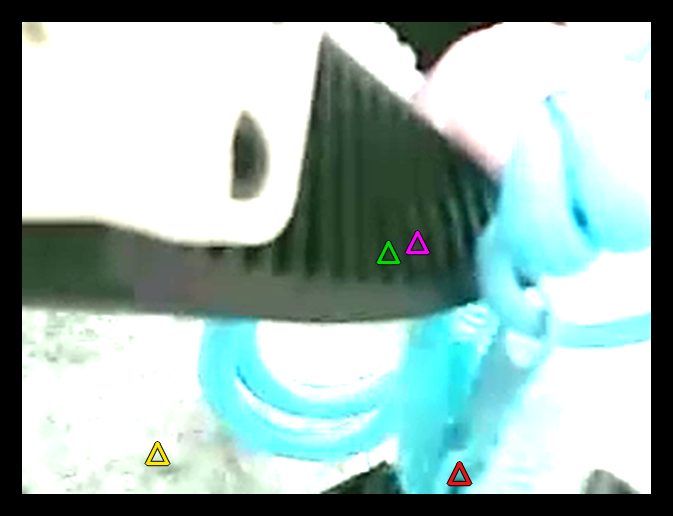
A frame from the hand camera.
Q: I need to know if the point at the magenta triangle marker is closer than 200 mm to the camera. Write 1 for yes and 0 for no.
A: 1
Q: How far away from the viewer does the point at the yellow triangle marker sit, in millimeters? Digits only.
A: 226
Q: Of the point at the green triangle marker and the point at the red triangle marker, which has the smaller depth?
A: point at the green triangle marker
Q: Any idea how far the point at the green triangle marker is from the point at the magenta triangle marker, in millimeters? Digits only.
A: 5
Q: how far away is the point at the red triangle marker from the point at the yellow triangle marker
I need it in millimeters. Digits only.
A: 109
